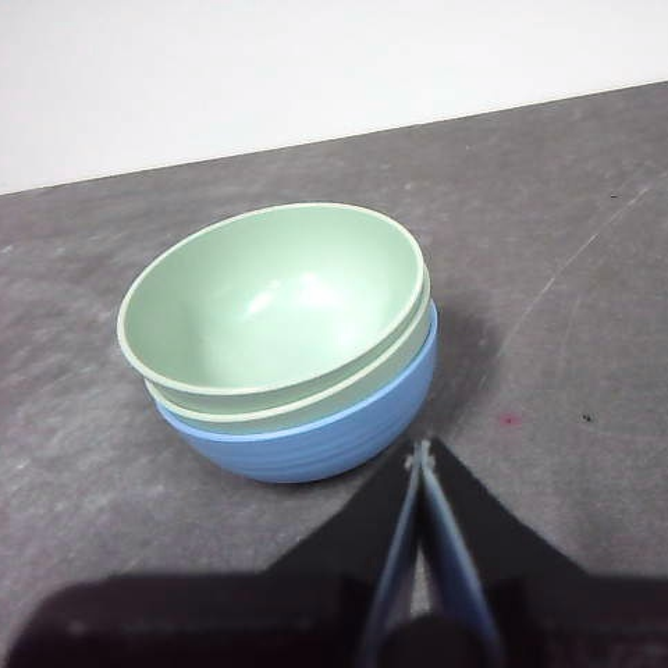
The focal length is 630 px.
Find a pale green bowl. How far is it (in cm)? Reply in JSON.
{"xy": [263, 309], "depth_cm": 34.9}
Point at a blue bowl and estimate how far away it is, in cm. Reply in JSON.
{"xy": [329, 446], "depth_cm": 25.8}
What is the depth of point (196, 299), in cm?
32.5
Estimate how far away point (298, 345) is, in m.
0.348
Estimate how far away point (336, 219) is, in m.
0.329
